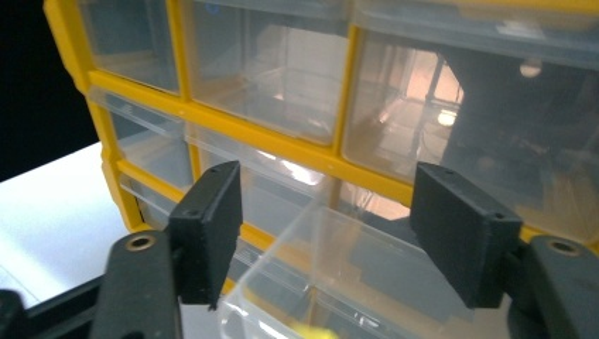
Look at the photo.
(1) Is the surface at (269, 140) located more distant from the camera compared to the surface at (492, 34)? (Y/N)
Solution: Y.
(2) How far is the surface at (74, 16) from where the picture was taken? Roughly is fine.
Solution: 246 mm from the camera.
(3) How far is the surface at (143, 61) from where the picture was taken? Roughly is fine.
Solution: The depth is 235 mm.
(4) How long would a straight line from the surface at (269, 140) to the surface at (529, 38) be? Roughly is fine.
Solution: About 133 mm, straight-line.
